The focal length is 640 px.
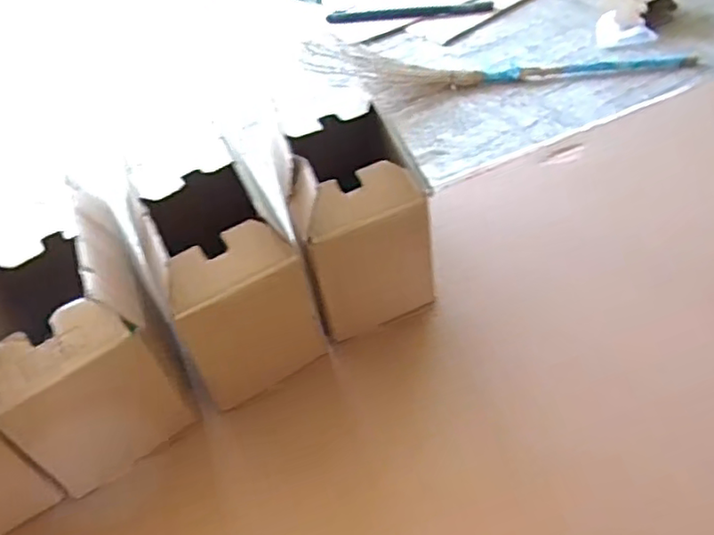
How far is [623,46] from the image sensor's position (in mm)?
2585

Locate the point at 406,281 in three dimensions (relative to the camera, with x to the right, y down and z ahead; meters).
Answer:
(0.055, 0.015, 0.699)

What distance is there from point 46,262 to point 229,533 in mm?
334

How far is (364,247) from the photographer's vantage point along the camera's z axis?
0.63 m

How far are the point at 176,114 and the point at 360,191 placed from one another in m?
2.00

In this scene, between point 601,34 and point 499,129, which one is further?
point 601,34

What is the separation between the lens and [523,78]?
2.47 metres

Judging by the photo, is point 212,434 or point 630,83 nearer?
point 212,434

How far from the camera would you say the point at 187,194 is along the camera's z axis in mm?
670

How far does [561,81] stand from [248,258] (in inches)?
84.51

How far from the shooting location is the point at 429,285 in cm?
71.8

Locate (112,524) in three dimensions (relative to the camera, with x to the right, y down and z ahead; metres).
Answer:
(-0.246, 0.259, 0.646)

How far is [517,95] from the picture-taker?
2.37 metres

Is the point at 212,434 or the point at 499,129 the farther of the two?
the point at 499,129

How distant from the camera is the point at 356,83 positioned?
2.44 meters

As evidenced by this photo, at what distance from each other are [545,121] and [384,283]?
179.6 cm

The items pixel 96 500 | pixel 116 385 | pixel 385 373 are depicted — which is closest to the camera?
pixel 116 385

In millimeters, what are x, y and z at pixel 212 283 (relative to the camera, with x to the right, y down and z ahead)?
(-134, 14, 590)

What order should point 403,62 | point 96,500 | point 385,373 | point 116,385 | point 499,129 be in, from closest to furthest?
point 116,385, point 96,500, point 385,373, point 499,129, point 403,62

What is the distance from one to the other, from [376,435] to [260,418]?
0.13 m

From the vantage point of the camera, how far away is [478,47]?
2723 mm

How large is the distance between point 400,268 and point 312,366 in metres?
0.15

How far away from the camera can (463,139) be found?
2226mm
